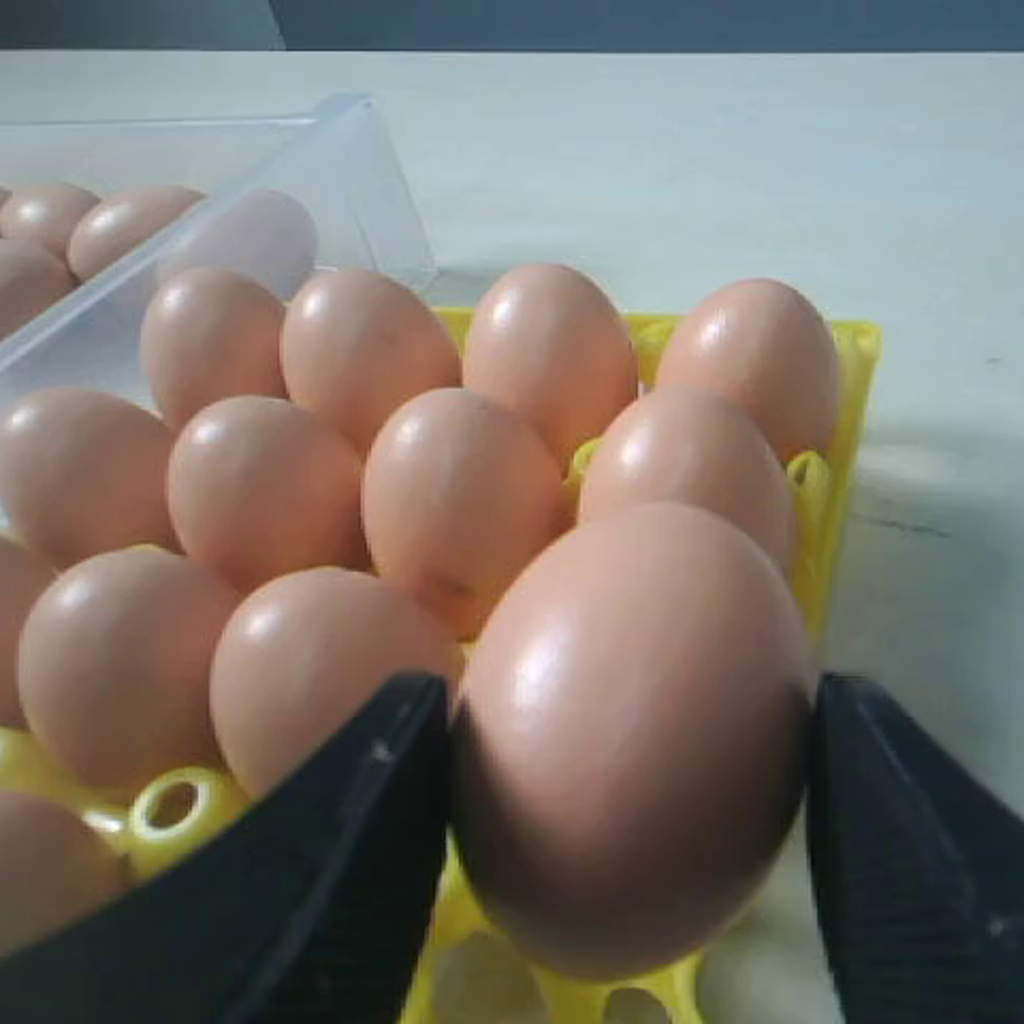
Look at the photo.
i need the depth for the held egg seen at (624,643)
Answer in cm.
Maybe 11.0 centimetres.
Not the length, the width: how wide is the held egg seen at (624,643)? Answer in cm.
3.7 centimetres wide.
